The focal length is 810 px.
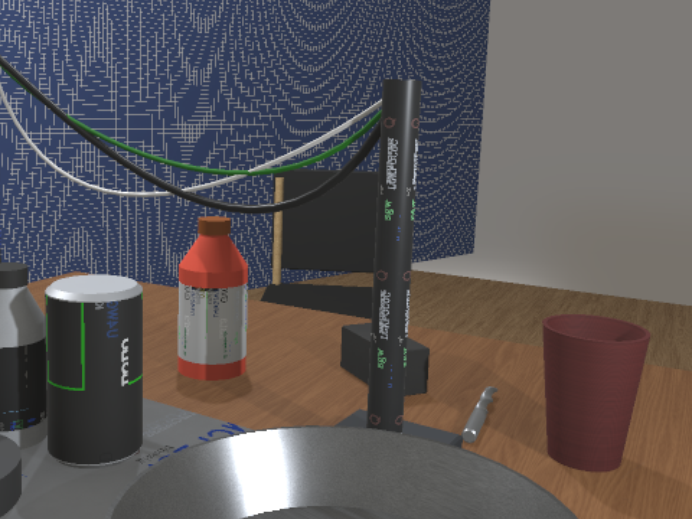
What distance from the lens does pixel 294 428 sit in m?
0.52

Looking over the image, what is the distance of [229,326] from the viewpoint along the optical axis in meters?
0.72

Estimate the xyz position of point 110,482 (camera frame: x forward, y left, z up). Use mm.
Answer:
(527, 155, -147)

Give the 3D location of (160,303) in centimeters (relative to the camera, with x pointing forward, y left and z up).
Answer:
(98.0, 22.7, -5.5)

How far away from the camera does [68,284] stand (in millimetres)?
542

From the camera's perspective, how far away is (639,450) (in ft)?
2.08

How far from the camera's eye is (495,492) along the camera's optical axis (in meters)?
0.48

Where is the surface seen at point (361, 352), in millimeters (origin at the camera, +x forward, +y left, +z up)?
(744, -13, -85)

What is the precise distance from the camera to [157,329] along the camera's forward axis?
2.861 ft

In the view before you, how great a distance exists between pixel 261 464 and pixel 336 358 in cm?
30.8

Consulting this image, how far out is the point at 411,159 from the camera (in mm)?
537

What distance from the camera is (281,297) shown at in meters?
2.54

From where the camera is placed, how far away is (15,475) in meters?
0.49
